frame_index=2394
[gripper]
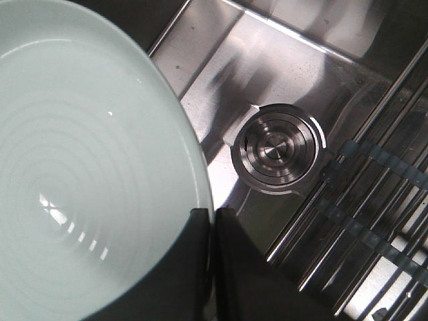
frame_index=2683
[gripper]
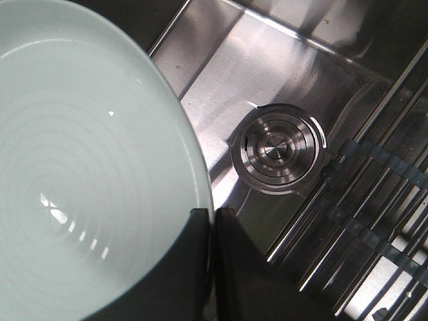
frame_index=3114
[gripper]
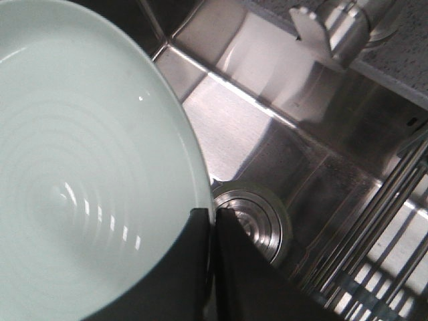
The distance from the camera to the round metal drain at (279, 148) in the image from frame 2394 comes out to 445 millimetres.
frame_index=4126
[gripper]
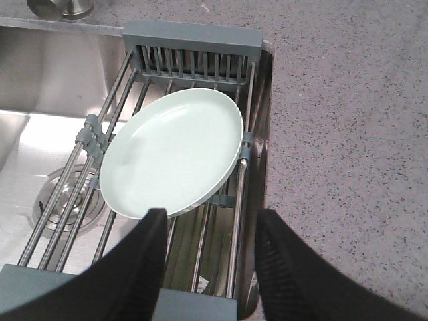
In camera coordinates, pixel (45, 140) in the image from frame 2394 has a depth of 153 millimetres.
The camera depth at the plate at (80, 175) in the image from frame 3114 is 153 millimetres.
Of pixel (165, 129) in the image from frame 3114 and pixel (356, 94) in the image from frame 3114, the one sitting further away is pixel (356, 94) in the image from frame 3114.
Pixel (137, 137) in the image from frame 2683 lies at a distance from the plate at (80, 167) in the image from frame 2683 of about 31 millimetres.
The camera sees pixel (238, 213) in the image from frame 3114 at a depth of 452 millimetres.
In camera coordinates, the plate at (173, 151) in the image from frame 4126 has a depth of 392 millimetres.
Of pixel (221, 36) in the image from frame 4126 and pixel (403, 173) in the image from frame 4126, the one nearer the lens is pixel (403, 173) in the image from frame 4126.
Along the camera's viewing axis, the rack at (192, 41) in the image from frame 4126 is 426 millimetres out.
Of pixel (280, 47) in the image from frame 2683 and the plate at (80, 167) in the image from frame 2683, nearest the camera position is the plate at (80, 167) in the image from frame 2683.
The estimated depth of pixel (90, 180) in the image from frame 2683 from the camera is 147 millimetres.
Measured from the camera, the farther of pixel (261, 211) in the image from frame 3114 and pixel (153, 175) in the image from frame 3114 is pixel (261, 211) in the image from frame 3114.
